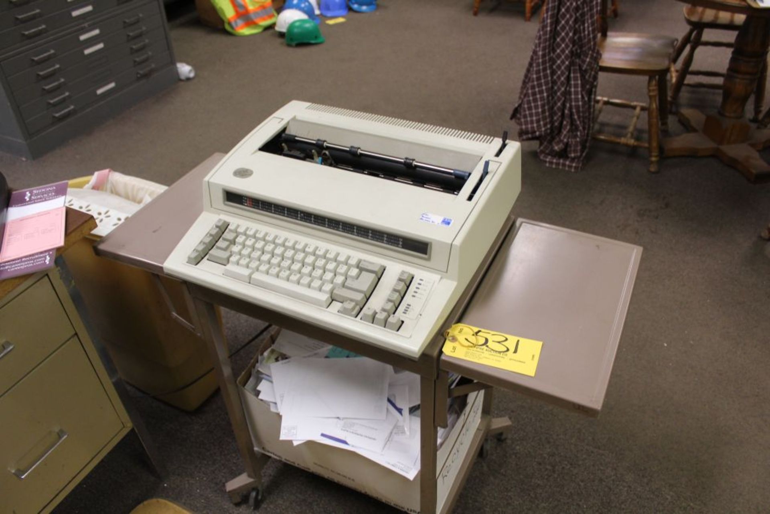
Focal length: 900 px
Need to know if the white envelope @ 332,387 is further from the camera than the typewriter keyboard @ 302,271. Format: JSON Answer: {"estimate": true}
Please estimate how far the yellow auction tag @ 493,348 lies from the white envelope @ 332,387. In m, please. Format: JSON Answer: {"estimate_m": 0.48}
Camera-wise, the point at 98,423 or the yellow auction tag @ 493,348, which is closer? Format: JSON Answer: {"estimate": "yellow auction tag @ 493,348"}
